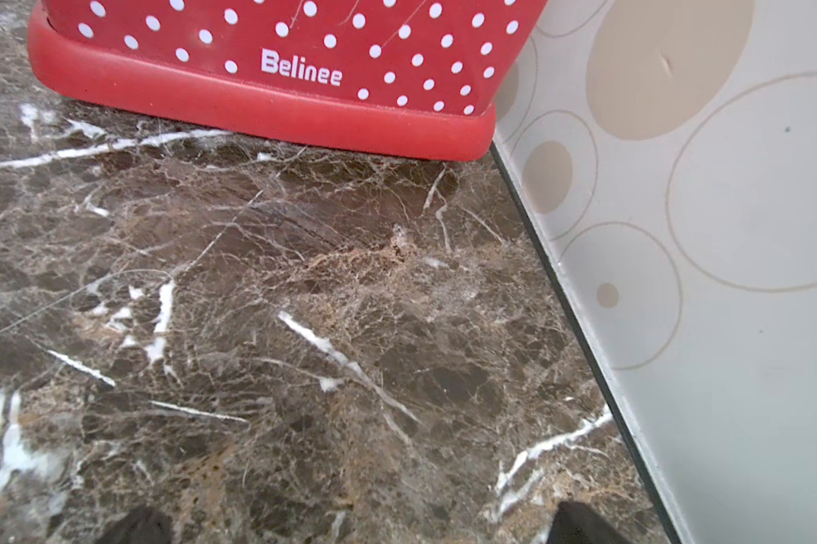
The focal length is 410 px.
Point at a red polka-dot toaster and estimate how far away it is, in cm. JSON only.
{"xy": [347, 40], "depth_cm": 20.8}
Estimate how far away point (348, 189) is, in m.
0.261
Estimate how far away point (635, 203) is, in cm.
28.7
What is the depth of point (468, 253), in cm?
26.1
